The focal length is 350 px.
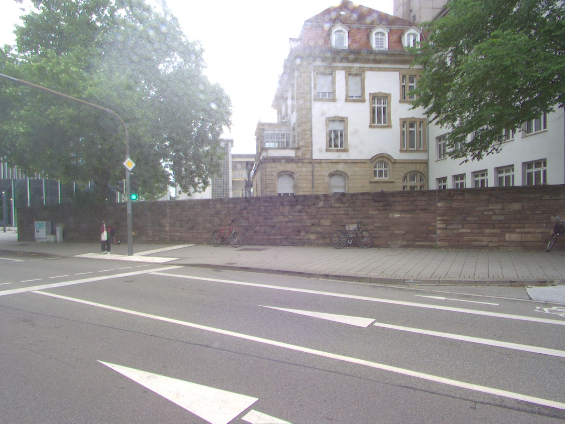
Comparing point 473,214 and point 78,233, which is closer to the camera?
point 473,214

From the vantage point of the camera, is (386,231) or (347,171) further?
(347,171)

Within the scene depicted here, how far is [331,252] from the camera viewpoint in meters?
13.4

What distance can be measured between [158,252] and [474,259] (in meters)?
12.2

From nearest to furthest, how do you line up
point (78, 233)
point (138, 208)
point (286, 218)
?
point (286, 218) < point (138, 208) < point (78, 233)

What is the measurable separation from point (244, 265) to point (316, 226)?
554 cm

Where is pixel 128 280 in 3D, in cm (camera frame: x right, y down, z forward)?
(-389, 167, 858)

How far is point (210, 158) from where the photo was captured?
90.7ft

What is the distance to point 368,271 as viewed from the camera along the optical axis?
9488mm

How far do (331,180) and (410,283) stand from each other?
2368 cm

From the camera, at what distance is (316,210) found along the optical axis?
15.5 meters

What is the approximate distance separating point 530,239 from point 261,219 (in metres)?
10.6

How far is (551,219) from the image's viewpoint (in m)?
12.6

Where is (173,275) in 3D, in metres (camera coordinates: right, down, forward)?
(-3.00, 1.70, 9.43)

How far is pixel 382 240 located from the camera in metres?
14.5

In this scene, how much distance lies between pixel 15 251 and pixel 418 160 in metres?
30.8

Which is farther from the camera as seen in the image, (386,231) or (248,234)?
(248,234)

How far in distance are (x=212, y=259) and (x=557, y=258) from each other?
36.5ft

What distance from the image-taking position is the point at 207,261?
11.6 m

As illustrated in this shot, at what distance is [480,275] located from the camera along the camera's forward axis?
8812 millimetres

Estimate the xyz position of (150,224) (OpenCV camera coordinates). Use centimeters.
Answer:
(-734, 66, 1898)

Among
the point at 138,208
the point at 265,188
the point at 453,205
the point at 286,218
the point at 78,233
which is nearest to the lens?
the point at 453,205

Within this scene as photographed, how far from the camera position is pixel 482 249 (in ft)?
43.6
